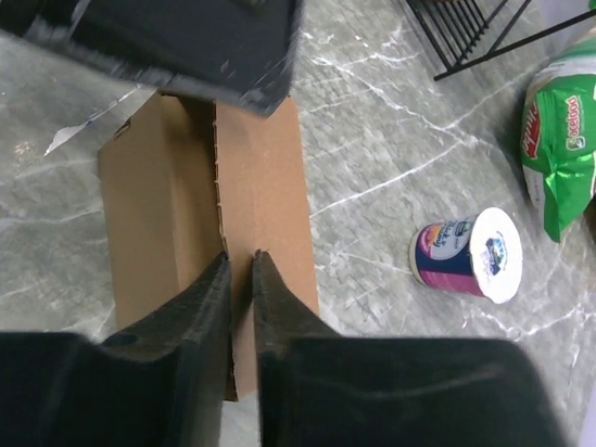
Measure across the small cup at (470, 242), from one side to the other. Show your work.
True span ≈ 6.1 cm
Edge pixels: (458, 291), (477, 215)
Apparent span = √((477 - 458)² + (291 - 215)²) = 78 px
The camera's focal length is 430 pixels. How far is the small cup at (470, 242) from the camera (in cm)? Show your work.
Distance = focal length × true span / apparent span = 430 × 6.1 / 78 = 33.6 cm
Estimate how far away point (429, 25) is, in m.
0.419
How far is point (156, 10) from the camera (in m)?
0.079
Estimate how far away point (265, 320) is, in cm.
8.6
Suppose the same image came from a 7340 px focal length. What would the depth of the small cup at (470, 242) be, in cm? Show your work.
Distance = focal length × true span / apparent span = 7340 × 6.1 / 78 = 574.0 cm
